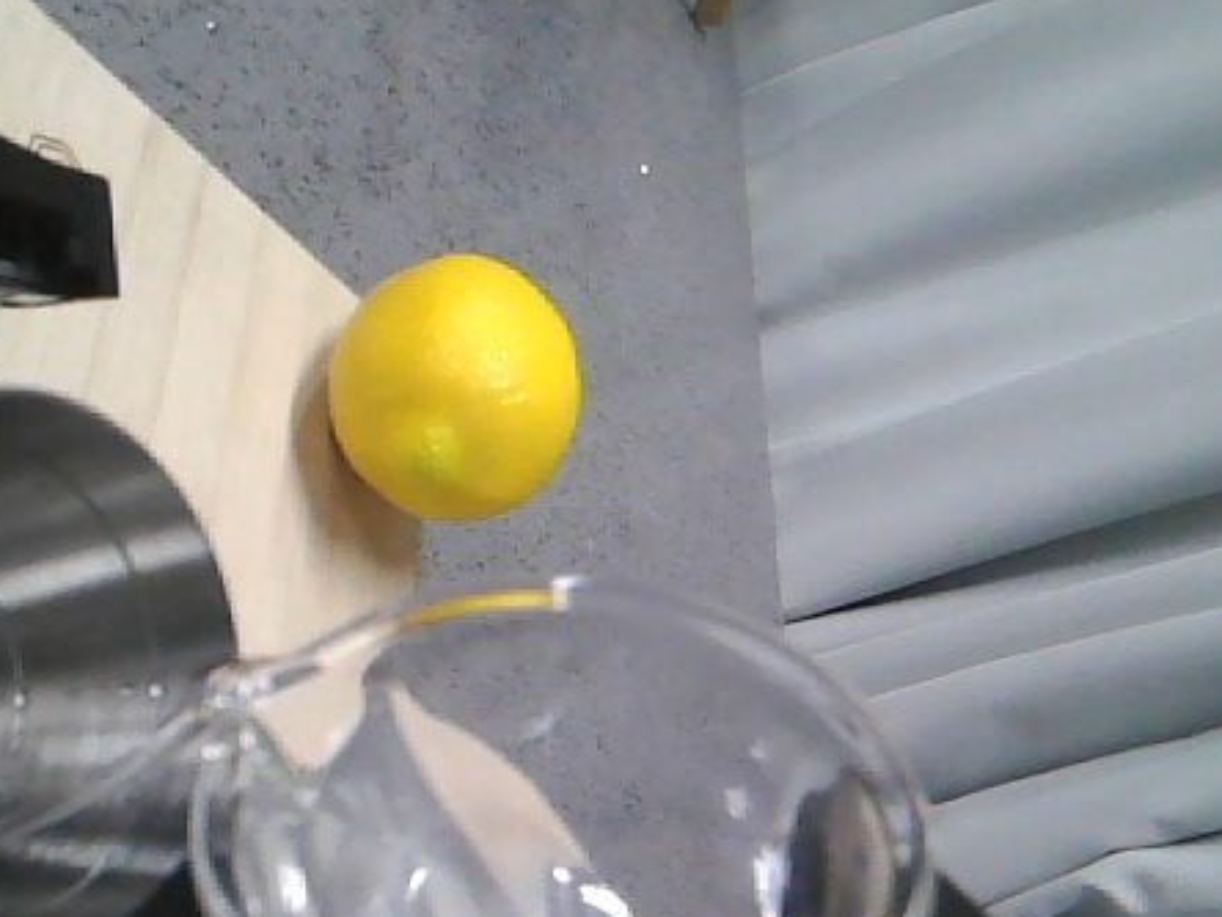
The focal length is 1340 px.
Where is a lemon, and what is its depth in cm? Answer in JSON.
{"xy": [452, 378], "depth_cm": 32.2}
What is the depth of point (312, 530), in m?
0.344
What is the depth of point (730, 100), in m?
0.847
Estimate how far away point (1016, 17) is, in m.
0.754
